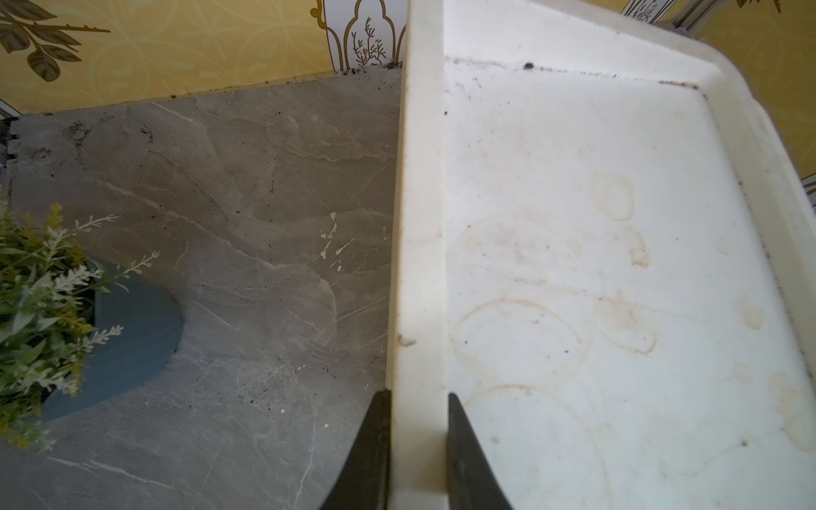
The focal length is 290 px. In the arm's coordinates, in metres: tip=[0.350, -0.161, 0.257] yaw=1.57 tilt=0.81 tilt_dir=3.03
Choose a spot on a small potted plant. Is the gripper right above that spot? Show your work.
Small potted plant: at (72, 358)
Spot straight below the gripper: (410, 408)
Gap right in the image ≈ -0.207 m
Gap up in the image ≈ 0.015 m
Image right, in the arm's axes = (cos(yaw), sin(yaw)) = (cos(1.57), sin(1.57)) = (0.001, 1.000)
Image up, in the arm's axes = (-sin(yaw), cos(yaw)) = (-1.000, 0.001)
Move = gap right · image right + gap up · image up = -0.207 · (0.001, 1.000) + 0.015 · (-1.000, 0.001) = (-0.015, -0.207) m
Goal = tip + move = (0.350, -0.161) + (-0.015, -0.207) = (0.335, -0.368) m
Length of the move = √((-0.015)² + (-0.207)²) = 0.208 m
Lined up (within 0.02 m)? 0.208 ≥ 0.02, so no
